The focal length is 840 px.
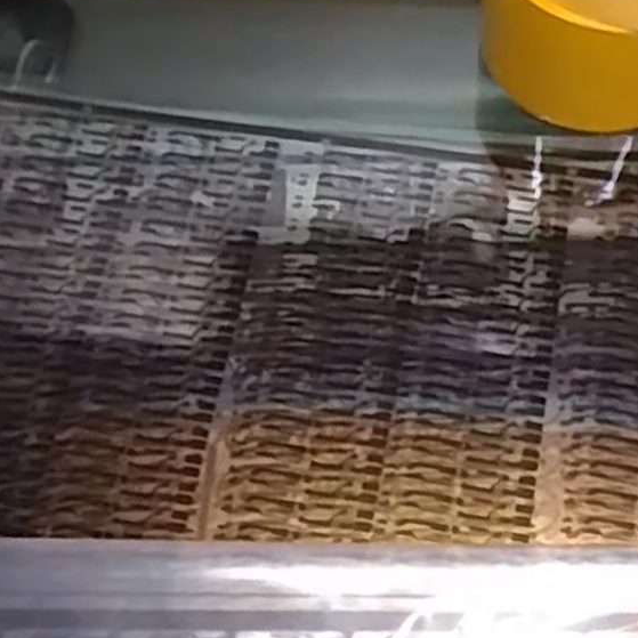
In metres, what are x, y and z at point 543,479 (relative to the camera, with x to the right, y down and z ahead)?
(0.079, 0.056, 0.284)

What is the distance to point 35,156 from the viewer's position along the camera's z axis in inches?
14.50

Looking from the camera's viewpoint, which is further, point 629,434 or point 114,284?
point 114,284

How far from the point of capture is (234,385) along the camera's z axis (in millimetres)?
316

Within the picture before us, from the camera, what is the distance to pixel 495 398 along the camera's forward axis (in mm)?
300

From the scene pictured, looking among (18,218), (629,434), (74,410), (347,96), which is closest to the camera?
(629,434)

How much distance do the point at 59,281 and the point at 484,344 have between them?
163 mm

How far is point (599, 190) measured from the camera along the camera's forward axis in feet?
1.08

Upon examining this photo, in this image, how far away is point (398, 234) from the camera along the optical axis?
334 mm

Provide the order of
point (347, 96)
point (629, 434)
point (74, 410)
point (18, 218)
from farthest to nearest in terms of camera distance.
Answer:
point (347, 96)
point (18, 218)
point (74, 410)
point (629, 434)

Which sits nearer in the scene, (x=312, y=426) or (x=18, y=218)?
(x=312, y=426)

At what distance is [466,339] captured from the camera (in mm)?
312

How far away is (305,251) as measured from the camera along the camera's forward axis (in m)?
0.34

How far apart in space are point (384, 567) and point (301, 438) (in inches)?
2.20

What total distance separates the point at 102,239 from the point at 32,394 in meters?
0.07

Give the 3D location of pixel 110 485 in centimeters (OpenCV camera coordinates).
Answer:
(-7.3, 6.0, 30.5)

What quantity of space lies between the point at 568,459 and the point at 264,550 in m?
0.11

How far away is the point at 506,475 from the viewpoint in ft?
0.94

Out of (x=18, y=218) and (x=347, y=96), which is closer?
(x=18, y=218)

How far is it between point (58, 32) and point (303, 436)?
263 mm

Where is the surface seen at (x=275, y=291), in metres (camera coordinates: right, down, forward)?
(-0.015, -0.009, 0.329)

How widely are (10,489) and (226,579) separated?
8.7 cm

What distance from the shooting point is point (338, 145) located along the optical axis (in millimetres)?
359
